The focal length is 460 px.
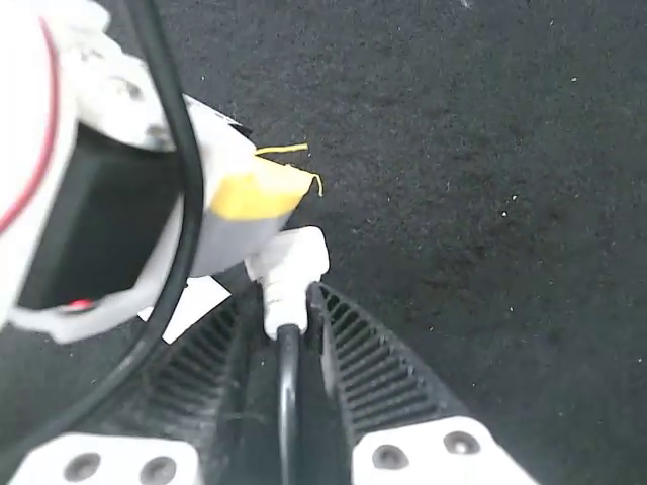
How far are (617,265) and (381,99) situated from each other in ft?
0.443

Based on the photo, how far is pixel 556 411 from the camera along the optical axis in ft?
0.623

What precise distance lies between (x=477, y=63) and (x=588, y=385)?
0.164 m

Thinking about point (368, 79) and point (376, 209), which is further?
point (368, 79)

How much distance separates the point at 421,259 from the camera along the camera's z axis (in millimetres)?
210

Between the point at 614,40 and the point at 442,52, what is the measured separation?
3.75 inches

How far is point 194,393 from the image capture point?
3.45 inches

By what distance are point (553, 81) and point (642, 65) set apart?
0.052m

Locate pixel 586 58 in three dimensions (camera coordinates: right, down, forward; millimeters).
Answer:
(143, -95, 245)

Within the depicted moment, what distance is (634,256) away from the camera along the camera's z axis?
210mm

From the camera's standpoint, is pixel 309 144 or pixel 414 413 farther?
pixel 309 144

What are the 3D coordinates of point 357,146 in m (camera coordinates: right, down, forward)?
(0.019, -0.044, 0.227)

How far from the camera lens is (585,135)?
22.9 centimetres

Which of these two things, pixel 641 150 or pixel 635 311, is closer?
pixel 635 311

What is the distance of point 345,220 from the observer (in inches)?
8.45

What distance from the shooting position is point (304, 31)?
0.247m

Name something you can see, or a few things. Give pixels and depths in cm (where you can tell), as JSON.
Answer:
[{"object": "white two-prong plug", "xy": [290, 265], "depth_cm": 12.9}, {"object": "black cable", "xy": [288, 404]}]

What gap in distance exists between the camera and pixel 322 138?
0.227 m
